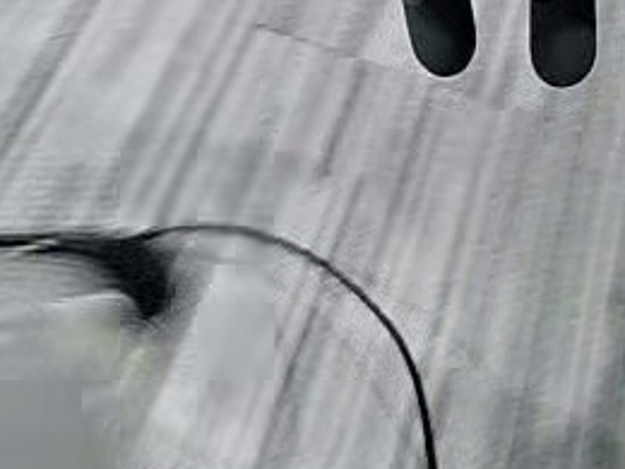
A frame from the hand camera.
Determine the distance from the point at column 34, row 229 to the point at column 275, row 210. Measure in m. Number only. 0.186
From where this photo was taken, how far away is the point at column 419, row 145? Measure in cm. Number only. 68.2
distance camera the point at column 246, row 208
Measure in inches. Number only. 26.4
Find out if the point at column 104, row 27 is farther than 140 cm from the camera nope
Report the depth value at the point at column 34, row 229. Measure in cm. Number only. 65.0
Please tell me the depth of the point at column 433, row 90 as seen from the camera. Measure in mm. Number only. 696
